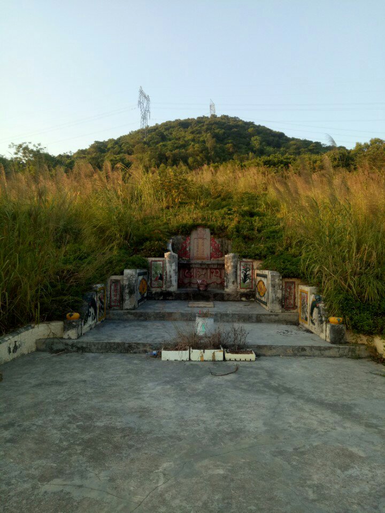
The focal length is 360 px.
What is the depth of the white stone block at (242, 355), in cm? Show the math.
Endpoints: (224, 355), (255, 356)
Actual size ≈ 38.6 cm
Apparent size = √((255 - 224)² + (356 - 355)²) = 31 px
Depth = focal length · actual size / apparent size = 360 · 38.6 / 31 = 448.3 cm
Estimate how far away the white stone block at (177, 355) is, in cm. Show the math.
Endpoints: (161, 355), (189, 355)
Actual size ≈ 34.7 cm
Apparent size = 189 - 161 = 28 px
Depth = focal length · actual size / apparent size = 360 · 34.7 / 28 = 446.1 cm
